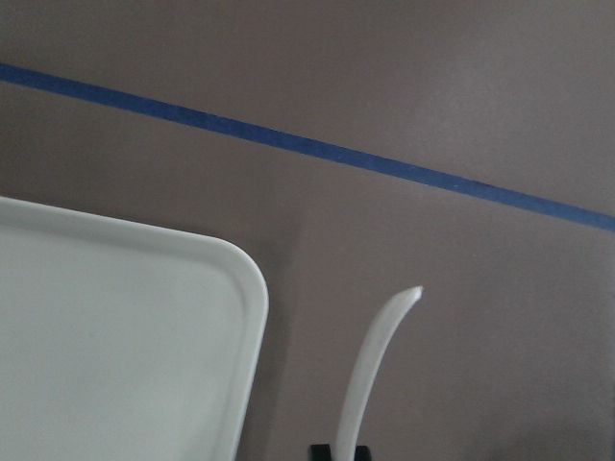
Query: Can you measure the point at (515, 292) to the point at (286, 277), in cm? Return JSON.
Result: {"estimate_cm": 12.9}
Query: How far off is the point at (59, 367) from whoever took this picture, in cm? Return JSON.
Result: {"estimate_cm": 20.4}
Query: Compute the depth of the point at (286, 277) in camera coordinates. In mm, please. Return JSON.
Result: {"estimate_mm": 232}
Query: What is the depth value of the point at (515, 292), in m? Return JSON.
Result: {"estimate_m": 0.251}
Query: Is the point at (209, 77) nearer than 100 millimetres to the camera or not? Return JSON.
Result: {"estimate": false}
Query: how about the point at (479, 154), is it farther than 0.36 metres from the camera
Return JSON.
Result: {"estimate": false}
